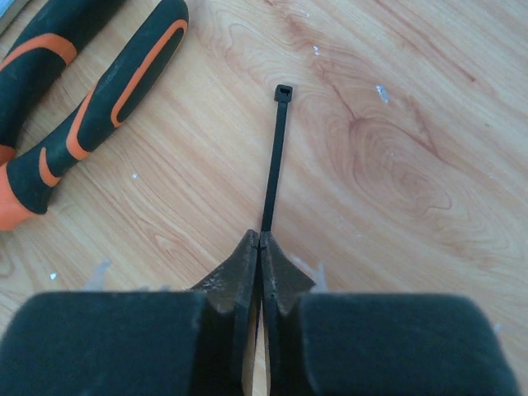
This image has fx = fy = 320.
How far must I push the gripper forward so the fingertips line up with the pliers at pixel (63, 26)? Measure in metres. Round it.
0.07 m.
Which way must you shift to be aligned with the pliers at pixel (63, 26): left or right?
Left.
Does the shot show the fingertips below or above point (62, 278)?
Above.
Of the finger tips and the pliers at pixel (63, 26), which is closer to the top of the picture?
The pliers at pixel (63, 26).
